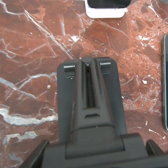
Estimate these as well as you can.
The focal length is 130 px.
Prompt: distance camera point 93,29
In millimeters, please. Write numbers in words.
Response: two hundred six millimetres

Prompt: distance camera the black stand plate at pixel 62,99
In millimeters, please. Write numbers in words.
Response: one hundred fifty-five millimetres

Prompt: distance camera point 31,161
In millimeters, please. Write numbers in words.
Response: seventy-five millimetres

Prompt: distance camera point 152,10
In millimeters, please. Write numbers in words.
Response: two hundred eighteen millimetres

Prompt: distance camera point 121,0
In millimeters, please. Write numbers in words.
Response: one hundred eighty-eight millimetres

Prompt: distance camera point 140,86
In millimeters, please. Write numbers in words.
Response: one hundred eighty-five millimetres

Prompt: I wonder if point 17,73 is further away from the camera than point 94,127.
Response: yes

